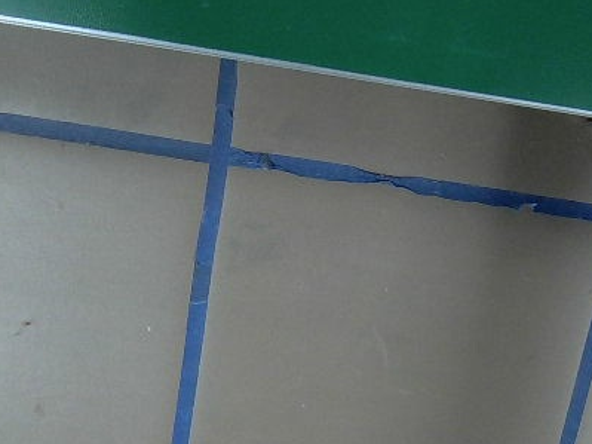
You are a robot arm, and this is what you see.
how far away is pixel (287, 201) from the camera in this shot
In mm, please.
390 mm
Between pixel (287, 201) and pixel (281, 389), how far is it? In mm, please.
113 mm
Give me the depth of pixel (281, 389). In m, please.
0.407 m
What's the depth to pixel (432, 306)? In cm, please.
40.5 cm
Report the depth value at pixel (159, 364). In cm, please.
40.1 cm
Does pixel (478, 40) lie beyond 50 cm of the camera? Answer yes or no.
no
